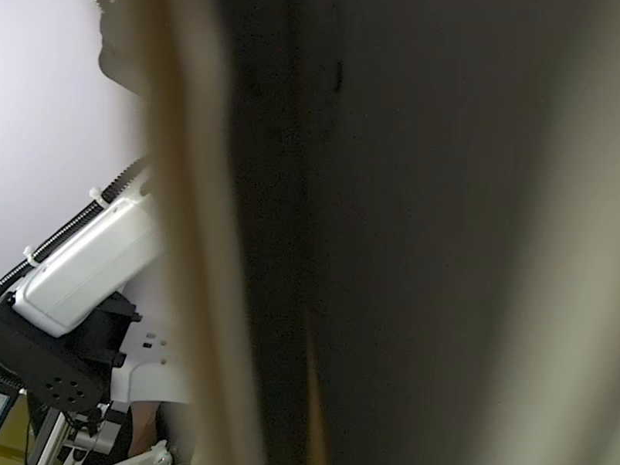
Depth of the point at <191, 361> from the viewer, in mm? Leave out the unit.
67

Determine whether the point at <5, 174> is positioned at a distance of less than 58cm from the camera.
No

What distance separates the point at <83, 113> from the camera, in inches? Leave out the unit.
29.2

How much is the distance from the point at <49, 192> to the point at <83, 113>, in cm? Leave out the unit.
12.4

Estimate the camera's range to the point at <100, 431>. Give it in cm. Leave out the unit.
64.8

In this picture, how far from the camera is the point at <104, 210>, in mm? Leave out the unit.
452

